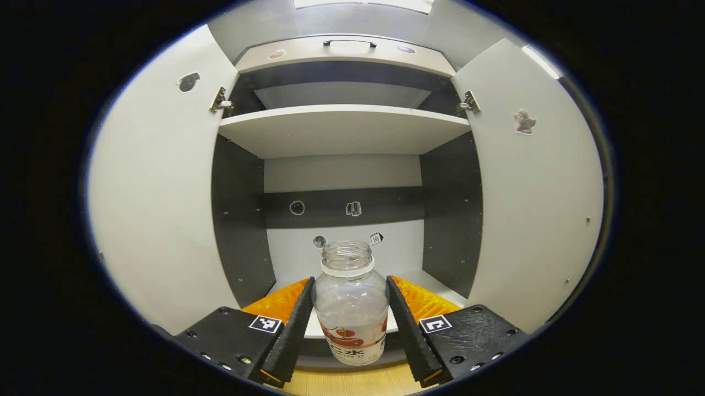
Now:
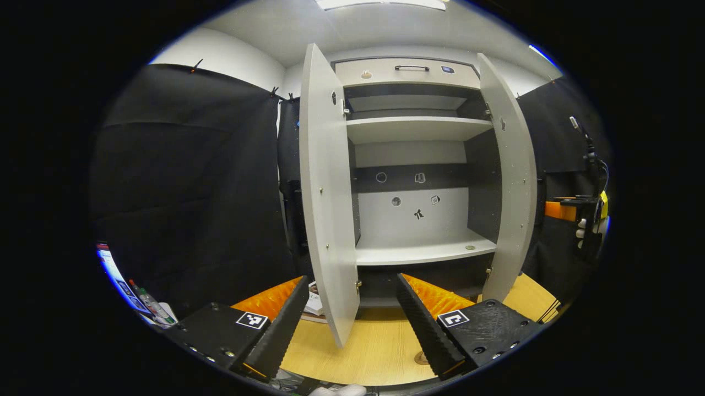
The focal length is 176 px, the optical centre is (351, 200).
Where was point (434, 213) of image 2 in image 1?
[374, 257]
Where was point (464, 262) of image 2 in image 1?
hidden
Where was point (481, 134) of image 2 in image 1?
[447, 143]
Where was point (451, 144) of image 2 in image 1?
[402, 159]
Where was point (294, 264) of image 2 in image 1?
hidden
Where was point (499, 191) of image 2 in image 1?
[481, 231]
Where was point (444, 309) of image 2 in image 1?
on the gripper
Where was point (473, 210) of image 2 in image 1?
[432, 250]
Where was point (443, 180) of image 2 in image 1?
[388, 211]
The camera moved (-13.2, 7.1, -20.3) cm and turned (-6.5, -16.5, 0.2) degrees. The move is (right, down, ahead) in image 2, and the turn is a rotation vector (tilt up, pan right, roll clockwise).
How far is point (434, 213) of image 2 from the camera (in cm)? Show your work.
Same point in image 1: (374, 257)
Lens distortion: too large to triangulate
Depth by eye ≈ 66.6 cm
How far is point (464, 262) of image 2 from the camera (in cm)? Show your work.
Same point in image 1: hidden, so can't triangulate
Depth by eye ≈ 60.3 cm
